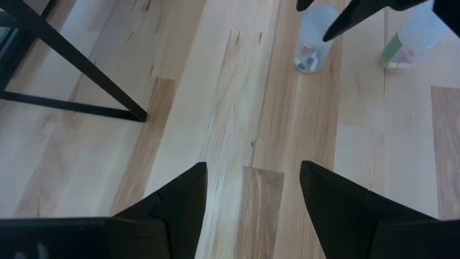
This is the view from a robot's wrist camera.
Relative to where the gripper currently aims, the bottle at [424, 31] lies 153 mm to the right and 69 mm up.
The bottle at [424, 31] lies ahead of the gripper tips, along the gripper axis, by 118 mm.
